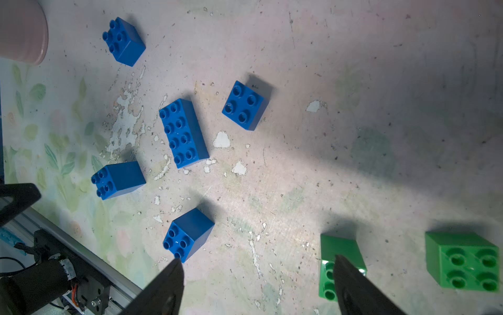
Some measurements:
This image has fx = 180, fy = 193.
Query: Seen from the wrist camera, if a straight sideways move brings the gripper against the green square brick at <462, 256>, which side of the green square brick at <462, 256>, left or right, gets touched?
A. left
B. right
Result: A
Query: To approach the green square brick at <462, 256> from the side away from the square blue brick at <119, 178>, do I come in from the left or right, in the camera view?
A. right
B. left
Result: A
Query: If I push the square blue brick at <119, 178> from its left side, will it move away from the centre or toward the centre of the photo?
A. toward the centre
B. away from the centre
Result: A
Query: If the items were listed from top to bottom as they appear in the image, would the green square brick at <462, 256> come after the square blue brick at <119, 178>?
A. yes
B. no
Result: A
Query: A gripper starting at the camera moves straight at a fixed speed. Which of the green square brick at <462, 256> or the square blue brick at <119, 178> takes more time to reach?
A. the green square brick
B. the square blue brick
Result: B
